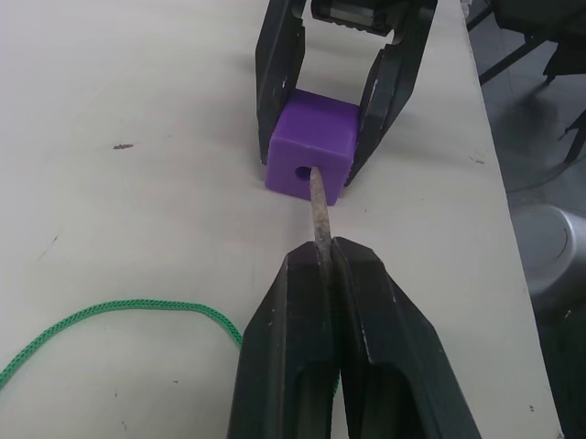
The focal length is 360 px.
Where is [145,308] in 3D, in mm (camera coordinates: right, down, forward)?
(-48, 29, 117)

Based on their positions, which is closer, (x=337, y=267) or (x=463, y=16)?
(x=337, y=267)

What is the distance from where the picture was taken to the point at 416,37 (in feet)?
0.439

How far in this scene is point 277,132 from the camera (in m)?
0.132

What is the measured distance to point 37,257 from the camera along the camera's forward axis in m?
0.124

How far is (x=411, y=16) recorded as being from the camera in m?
0.135

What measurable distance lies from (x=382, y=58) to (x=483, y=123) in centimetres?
9.7

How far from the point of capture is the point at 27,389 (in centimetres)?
10.2

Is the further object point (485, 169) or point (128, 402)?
point (485, 169)

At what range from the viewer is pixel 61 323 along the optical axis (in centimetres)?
11.1

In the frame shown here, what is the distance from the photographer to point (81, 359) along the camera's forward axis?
107 millimetres

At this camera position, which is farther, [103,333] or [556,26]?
[556,26]

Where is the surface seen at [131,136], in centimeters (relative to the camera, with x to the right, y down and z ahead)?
(-7.3, -3.7, 16.3)

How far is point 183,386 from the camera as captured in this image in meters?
0.106

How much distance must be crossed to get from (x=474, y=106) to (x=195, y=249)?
0.176m

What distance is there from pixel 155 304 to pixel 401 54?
124 mm

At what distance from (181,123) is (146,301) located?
0.089 meters
